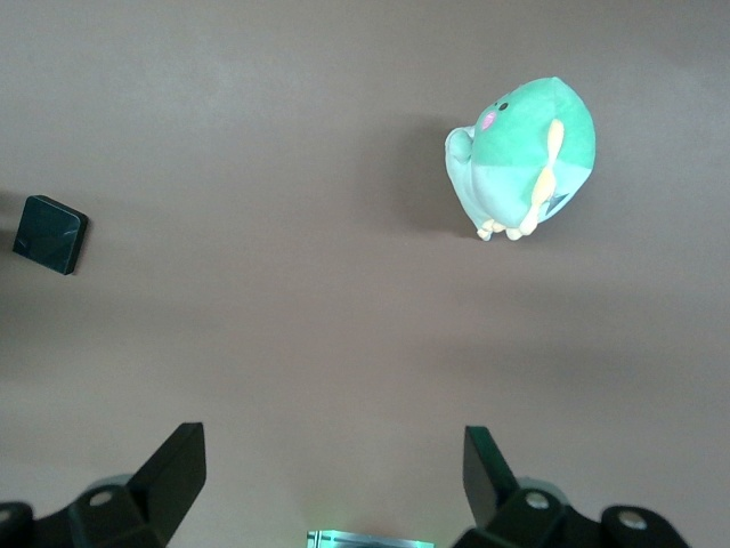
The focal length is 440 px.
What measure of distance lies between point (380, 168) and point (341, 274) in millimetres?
143

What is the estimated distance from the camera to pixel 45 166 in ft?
1.820

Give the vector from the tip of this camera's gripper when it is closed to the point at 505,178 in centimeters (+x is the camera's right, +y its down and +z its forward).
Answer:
(12.7, -14.2, 20.9)

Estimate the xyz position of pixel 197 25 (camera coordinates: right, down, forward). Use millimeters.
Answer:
(-199, -292, 511)

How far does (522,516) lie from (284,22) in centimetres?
55.2

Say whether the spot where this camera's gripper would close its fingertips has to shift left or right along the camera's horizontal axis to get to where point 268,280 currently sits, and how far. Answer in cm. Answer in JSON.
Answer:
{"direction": "left", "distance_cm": 11.9}

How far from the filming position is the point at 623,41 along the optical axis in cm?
49.7

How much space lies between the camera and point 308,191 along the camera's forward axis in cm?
55.0

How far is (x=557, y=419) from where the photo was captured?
1.999ft

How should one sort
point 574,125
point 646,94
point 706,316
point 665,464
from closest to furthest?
point 574,125 < point 646,94 < point 706,316 < point 665,464

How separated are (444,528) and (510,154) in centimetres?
56.0

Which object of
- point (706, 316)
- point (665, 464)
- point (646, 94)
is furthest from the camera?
point (665, 464)

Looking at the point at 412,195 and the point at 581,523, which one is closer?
the point at 581,523

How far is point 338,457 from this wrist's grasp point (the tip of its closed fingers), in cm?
51.4

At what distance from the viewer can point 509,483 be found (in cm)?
11.5

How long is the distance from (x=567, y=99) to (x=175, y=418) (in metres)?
0.625

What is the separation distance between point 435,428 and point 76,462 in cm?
53.7

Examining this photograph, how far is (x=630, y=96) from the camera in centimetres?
51.0

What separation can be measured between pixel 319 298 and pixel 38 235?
36.8cm

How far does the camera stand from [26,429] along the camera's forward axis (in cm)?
64.5

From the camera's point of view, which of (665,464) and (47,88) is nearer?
(47,88)

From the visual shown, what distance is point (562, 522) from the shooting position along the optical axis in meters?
0.099

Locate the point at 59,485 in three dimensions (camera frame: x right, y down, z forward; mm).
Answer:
(-470, 320, 667)

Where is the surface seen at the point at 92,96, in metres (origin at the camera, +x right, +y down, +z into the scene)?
(-0.336, -0.219, 0.533)

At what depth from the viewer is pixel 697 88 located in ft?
1.658

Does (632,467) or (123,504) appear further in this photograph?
(632,467)

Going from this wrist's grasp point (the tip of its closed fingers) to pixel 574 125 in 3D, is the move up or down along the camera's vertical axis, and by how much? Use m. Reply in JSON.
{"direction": "up", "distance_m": 0.179}
